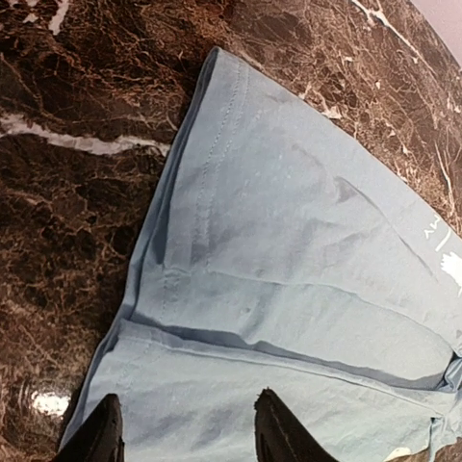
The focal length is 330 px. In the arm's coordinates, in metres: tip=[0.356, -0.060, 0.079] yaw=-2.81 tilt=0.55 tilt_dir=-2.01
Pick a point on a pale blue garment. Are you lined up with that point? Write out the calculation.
Pale blue garment: at (294, 271)
Going straight down, the gripper lands at: (138, 343)
Error right in the picture ≈ 0.090 m
Error up in the picture ≈ 0.027 m
Picture right, in the arm's axes = (cos(yaw), sin(yaw)) = (cos(-2.81), sin(-2.81)) = (-0.946, -0.326)
Picture up, in the arm's axes = (-sin(yaw), cos(yaw)) = (0.326, -0.946)
Move = error right · picture right + error up · picture up = 0.090 · (-0.946, -0.326) + 0.027 · (0.326, -0.946) = (-0.076, -0.055) m
New position = tip + move = (0.356, -0.060) + (-0.076, -0.055) = (0.280, -0.115) m
Distance to move = √((-0.076)² + (-0.055)²) = 0.094 m
Lined up (within 0.02 m)? 0.094 ≥ 0.02, so no
